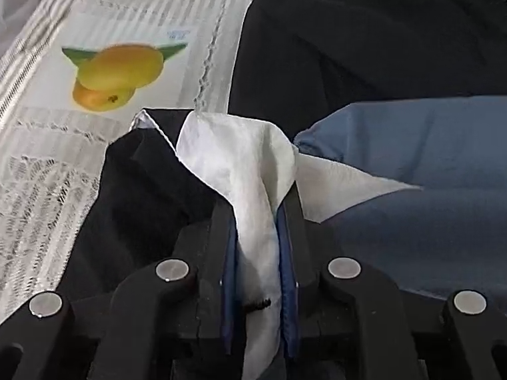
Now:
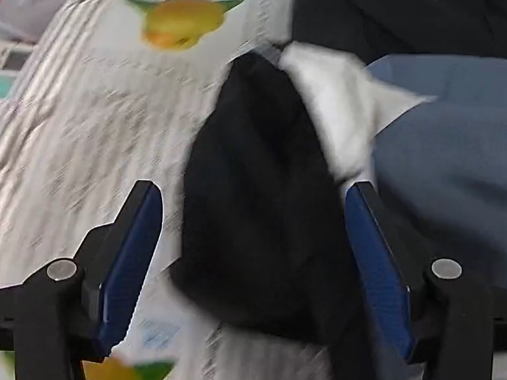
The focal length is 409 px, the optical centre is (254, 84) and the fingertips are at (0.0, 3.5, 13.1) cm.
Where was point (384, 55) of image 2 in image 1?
[345, 104]
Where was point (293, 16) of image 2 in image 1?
[236, 62]
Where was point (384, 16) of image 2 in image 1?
[345, 55]
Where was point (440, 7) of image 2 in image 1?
[418, 37]
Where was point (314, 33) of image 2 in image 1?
[258, 82]
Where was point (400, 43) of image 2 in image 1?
[366, 87]
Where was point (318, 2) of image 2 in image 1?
[265, 44]
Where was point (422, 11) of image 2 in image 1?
[395, 43]
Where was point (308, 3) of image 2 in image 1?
[253, 46]
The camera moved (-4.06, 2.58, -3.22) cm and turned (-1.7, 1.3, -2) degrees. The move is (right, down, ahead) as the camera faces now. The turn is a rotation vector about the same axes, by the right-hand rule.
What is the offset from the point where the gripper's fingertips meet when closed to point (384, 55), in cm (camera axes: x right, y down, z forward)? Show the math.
Match in image 1: (345, 104)
Lens distortion: too large to triangulate
Depth ≈ 27.3 cm
Right of the camera ≈ 9.0 cm
Down from the camera ≈ -2.0 cm
From the fingertips = (right, down, depth) - fingertips = (9.0, -2.0, 27.3) - (0.0, 3.5, 13.1) = (9.0, -5.5, 14.2) cm
Would the fingertips close on that exact spot? no
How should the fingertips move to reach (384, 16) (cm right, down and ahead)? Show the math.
Match in image 1: (345, 55)
Lens distortion: too large to triangulate
Depth ≈ 28.9 cm
Right of the camera ≈ 9.6 cm
Down from the camera ≈ -5.0 cm
From the fingertips = (right, down, depth) - fingertips = (9.6, -5.0, 28.9) - (0.0, 3.5, 13.1) = (9.6, -8.5, 15.8) cm
Would the fingertips close on that exact spot? no
